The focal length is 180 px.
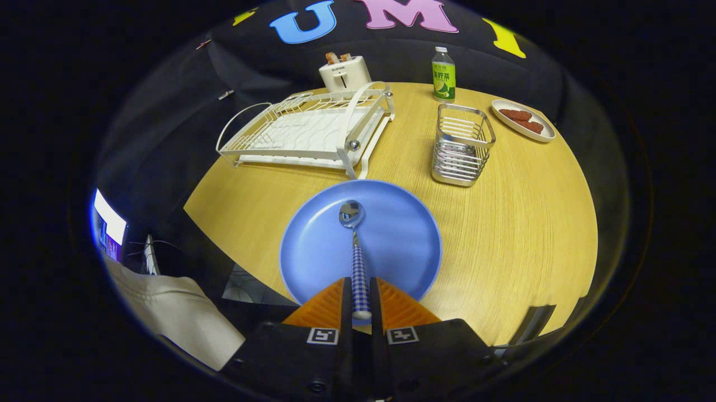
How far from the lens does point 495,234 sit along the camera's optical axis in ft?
0.609

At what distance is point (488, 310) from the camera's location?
0.451 ft

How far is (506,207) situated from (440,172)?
0.376ft

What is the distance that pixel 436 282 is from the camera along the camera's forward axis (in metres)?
0.180

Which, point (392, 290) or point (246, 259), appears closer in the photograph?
point (392, 290)

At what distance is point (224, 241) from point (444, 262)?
0.387 m

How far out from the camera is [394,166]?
292mm

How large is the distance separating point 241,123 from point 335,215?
107.7 cm

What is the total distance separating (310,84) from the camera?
2.244 feet

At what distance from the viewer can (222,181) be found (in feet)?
1.341

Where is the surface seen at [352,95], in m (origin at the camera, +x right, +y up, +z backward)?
(-0.024, 0.308, -0.355)

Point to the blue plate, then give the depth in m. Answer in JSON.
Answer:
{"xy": [391, 234], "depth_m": 0.219}

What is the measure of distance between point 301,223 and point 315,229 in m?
0.021

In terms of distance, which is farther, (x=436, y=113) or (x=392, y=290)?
(x=436, y=113)

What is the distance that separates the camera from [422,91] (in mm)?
443

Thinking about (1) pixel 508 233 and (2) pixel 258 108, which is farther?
(2) pixel 258 108

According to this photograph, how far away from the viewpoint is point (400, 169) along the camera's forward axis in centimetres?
28.4

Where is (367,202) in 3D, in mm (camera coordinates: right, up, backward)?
(6, 8, -249)

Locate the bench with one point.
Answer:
[520, 223]
